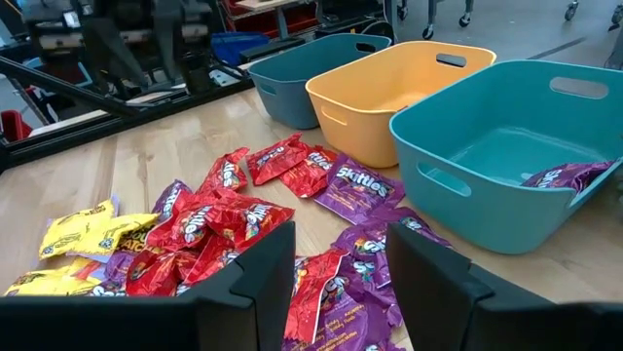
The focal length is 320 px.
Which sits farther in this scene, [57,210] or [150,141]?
[150,141]

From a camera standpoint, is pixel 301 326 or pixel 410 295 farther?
pixel 301 326

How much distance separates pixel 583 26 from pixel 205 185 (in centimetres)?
406.3

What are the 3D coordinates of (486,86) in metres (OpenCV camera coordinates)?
(0.186, -0.098, 0.339)

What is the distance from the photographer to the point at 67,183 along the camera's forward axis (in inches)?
17.81

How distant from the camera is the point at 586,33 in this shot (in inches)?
113.22

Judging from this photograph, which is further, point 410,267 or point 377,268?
point 377,268

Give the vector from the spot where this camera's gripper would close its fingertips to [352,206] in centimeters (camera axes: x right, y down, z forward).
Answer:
(2.7, 0.9, 19.3)

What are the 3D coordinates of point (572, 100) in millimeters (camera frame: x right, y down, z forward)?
(254, -74, 307)

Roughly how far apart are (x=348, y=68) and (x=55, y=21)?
0.315m

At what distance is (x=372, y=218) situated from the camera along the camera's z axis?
0.287 m

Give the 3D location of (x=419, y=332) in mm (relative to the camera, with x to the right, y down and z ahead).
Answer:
(27, 40, 81)

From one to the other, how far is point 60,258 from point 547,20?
4400 millimetres

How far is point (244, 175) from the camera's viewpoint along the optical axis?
37.0 cm

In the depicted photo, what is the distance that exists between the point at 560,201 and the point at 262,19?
3148 millimetres

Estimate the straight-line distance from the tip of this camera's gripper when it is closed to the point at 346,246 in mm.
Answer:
159

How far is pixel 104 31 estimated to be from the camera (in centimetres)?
32.1

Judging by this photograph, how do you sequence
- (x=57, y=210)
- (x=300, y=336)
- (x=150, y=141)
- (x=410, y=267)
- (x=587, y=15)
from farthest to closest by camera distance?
(x=587, y=15) → (x=150, y=141) → (x=57, y=210) → (x=300, y=336) → (x=410, y=267)

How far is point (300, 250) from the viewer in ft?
0.922

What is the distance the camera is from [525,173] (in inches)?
11.95

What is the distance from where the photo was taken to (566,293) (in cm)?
20.8

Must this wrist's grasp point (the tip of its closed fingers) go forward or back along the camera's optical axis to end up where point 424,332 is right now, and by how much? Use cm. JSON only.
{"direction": "back", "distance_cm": 3.1}

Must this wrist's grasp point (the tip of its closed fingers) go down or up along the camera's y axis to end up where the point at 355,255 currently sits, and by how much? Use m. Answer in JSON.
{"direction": "down", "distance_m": 0.043}

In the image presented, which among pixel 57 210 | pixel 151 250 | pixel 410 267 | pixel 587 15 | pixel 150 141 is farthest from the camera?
pixel 587 15

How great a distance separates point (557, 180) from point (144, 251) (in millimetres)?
337

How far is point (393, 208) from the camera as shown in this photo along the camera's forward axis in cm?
29.9
